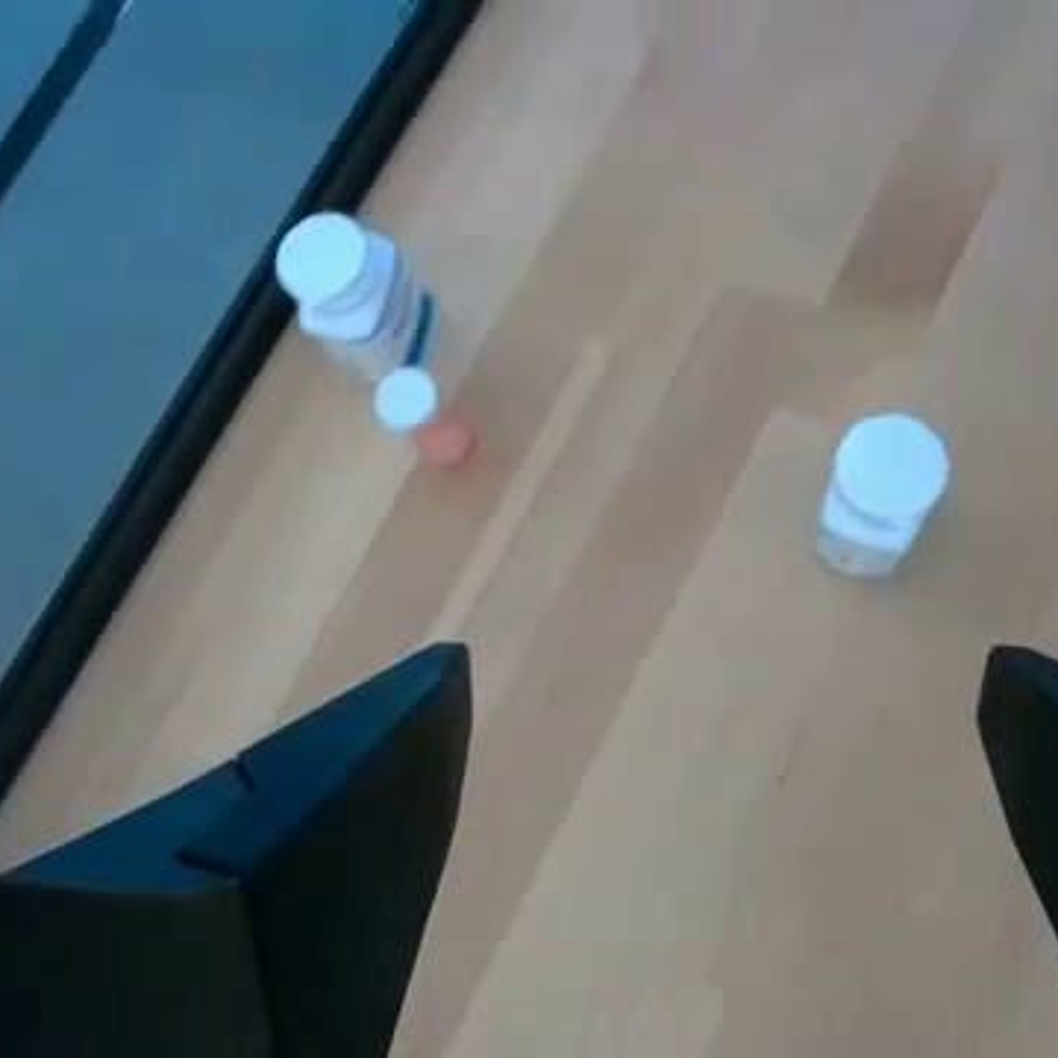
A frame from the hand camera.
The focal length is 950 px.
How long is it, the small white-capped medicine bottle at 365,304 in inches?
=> Approximately 3.2 in.
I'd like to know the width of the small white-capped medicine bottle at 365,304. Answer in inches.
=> Something like 2.1 in.
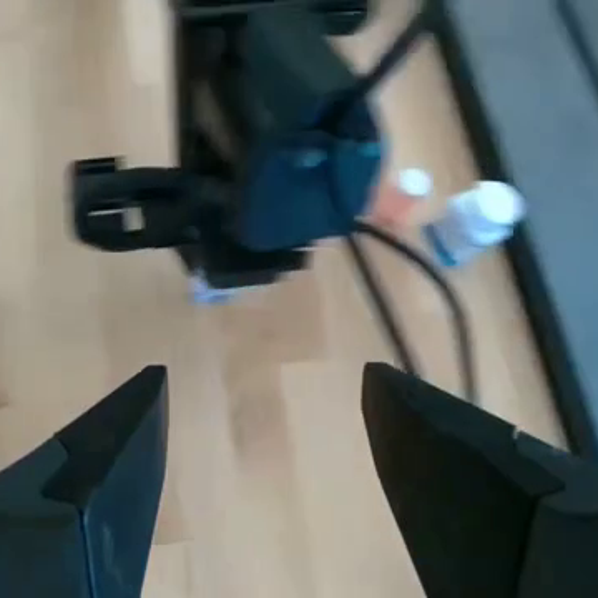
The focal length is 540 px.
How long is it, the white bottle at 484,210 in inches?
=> Approximately 3.4 in.
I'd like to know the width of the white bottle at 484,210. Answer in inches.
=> Something like 2.0 in.
